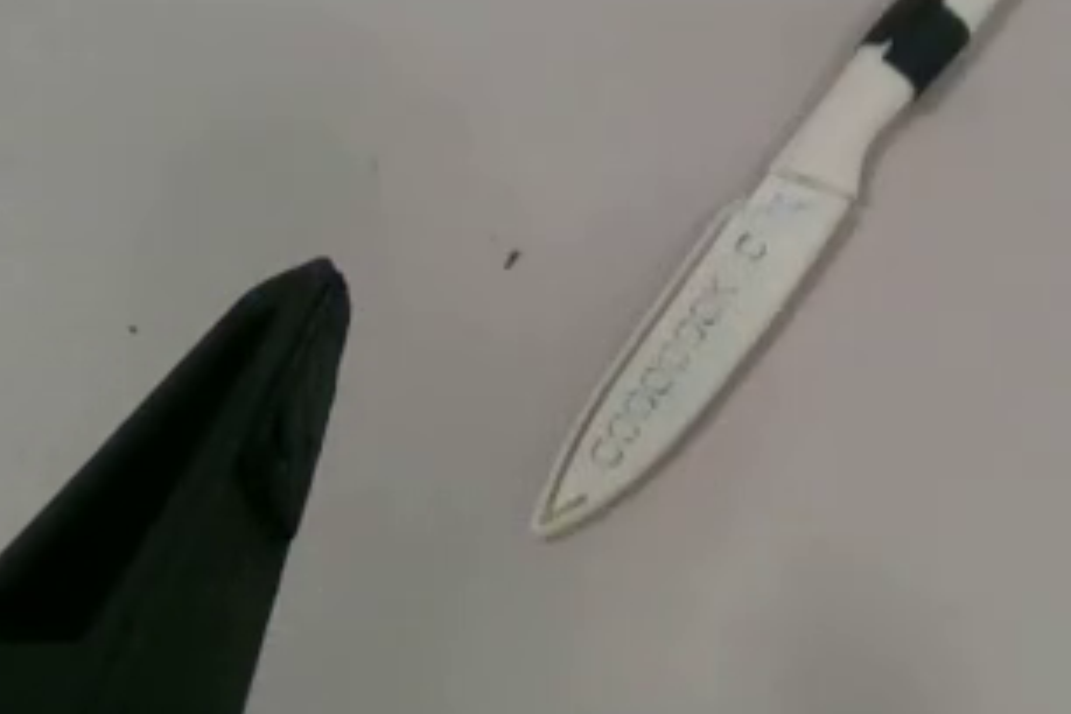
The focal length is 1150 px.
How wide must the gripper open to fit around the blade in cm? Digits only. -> 2.6
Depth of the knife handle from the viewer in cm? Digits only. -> 29.2
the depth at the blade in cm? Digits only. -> 27.4
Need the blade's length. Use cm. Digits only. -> 10.5
